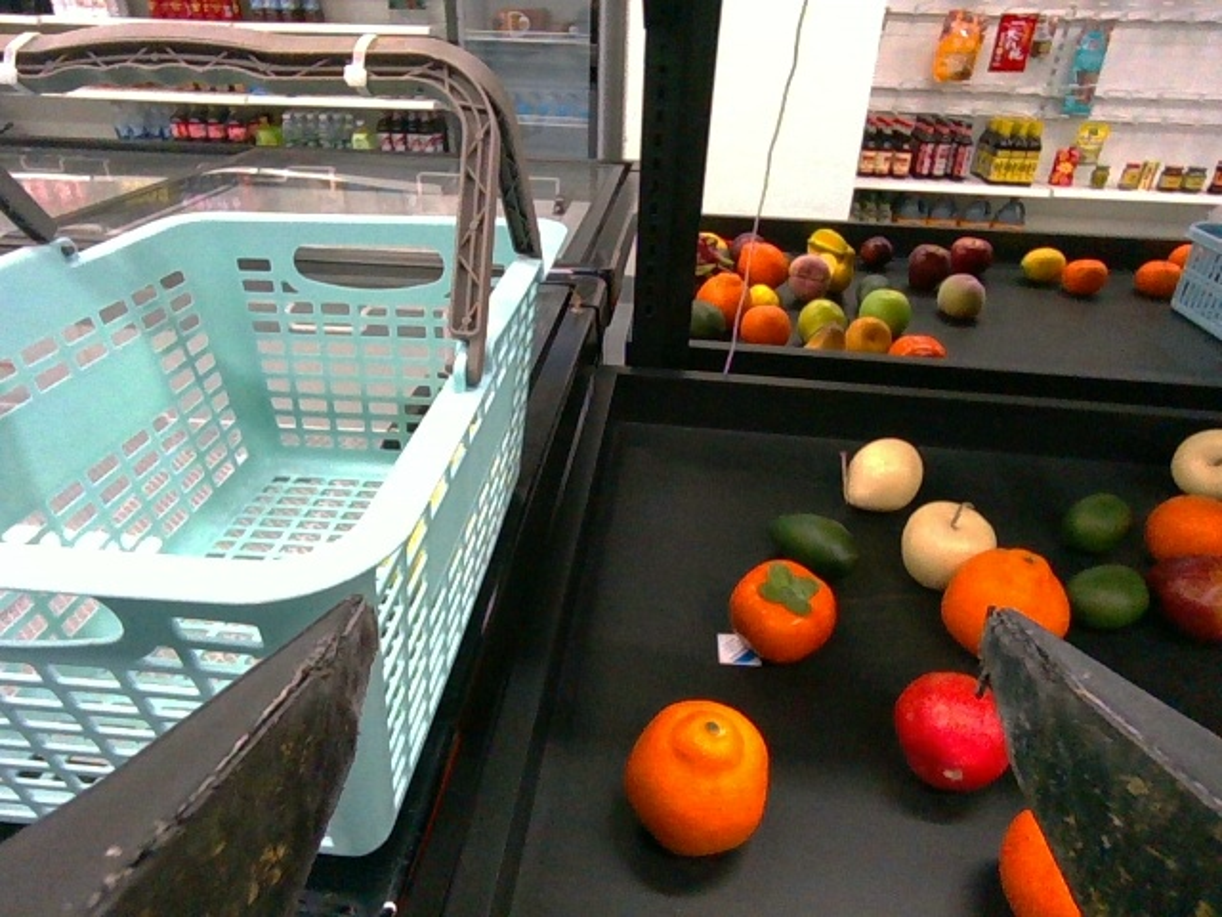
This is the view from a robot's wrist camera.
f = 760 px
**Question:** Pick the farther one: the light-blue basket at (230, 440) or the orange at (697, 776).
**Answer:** The farther one is the light-blue basket.

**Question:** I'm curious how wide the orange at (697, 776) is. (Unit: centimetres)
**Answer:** 9.0 cm or so.

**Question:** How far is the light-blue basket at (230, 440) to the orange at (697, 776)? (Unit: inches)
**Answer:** Roughly 15.7 in in a straight line.

